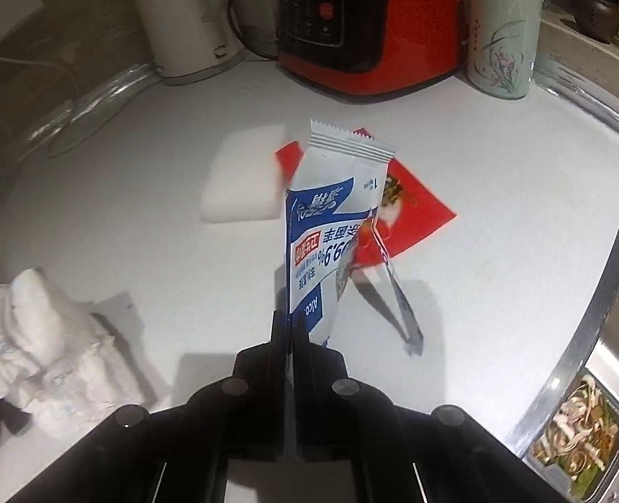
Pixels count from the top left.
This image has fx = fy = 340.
Is the point at (x=221, y=63) nearer to the camera than the point at (x=29, y=200), or the other way round? Answer in a sentence.
Answer:
I'd say the point at (x=29, y=200).
What distance separates the point at (x=317, y=425) from the camera? In cm, please. Answer in a sentence.
Answer:
That's 7.4 centimetres.
Please determine how far apart the point at (x=29, y=200) and the point at (x=27, y=397) are. In cm, please. Tell me briefly.
Answer:
Roughly 35.3 centimetres in a straight line.
Check: the point at (x=62, y=16) nearer than 20 centimetres to camera? (yes/no)
Answer:
No
From this vantage point, how far off is the point at (x=27, y=397)? In cm, please. Answer in a sentence.
Answer:
The depth is 11.6 centimetres.
Estimate the distance from the camera to the point at (x=362, y=185). In cm, please. Tell me briefly.
Answer:
13.7 centimetres or so.
